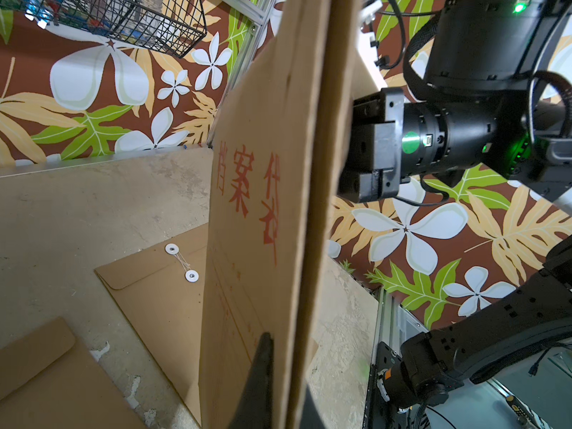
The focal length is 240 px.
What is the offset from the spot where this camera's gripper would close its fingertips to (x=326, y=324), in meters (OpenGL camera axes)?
(0.092, -0.178, -0.441)

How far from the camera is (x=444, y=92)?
0.18 m

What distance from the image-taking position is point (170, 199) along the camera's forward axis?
54.3 centimetres

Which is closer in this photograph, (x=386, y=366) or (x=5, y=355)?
(x=5, y=355)

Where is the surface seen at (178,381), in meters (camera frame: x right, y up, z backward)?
(-0.145, -0.210, -0.322)

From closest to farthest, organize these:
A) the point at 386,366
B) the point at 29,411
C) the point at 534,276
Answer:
the point at 29,411
the point at 534,276
the point at 386,366

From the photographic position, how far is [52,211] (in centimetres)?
38.3

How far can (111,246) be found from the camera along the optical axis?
39.6cm

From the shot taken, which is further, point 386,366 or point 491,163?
point 386,366

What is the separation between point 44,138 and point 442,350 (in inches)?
31.06

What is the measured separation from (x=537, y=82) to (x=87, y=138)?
2.255 feet

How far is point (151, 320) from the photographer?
0.35 m

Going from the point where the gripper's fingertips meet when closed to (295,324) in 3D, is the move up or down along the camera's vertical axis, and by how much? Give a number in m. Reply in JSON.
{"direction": "up", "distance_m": 0.022}

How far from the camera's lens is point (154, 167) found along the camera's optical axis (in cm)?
58.9

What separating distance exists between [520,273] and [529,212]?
0.471ft

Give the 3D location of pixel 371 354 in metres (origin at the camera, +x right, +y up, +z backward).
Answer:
(0.192, -0.293, -0.550)

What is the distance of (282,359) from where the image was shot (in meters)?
0.07

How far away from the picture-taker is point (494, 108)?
0.19 m

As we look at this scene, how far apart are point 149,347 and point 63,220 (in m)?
0.25

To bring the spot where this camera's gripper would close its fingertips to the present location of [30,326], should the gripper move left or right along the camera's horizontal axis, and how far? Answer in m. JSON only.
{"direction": "left", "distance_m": 0.303}

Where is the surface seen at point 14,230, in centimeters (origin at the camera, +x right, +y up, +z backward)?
(-39.6, -2.1, -33.6)

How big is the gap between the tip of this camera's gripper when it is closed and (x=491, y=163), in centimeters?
22.0

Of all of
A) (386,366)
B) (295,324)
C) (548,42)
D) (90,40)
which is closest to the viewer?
(295,324)

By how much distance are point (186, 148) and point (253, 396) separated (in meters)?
0.80

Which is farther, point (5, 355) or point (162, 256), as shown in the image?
point (162, 256)

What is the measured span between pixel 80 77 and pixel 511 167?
62.5 cm

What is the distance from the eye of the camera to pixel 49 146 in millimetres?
449
